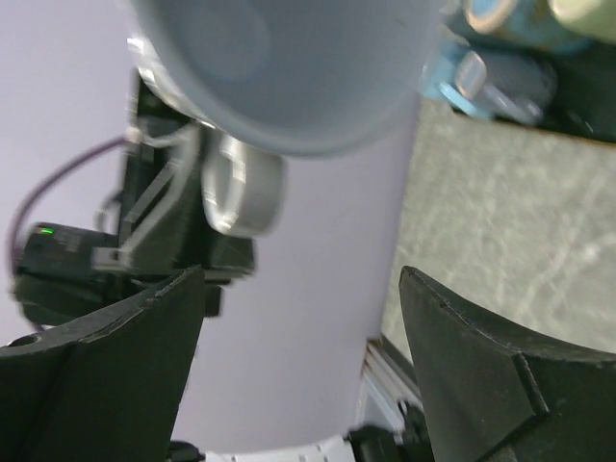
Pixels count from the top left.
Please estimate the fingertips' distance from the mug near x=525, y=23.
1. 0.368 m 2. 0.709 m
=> 1. 0.368 m
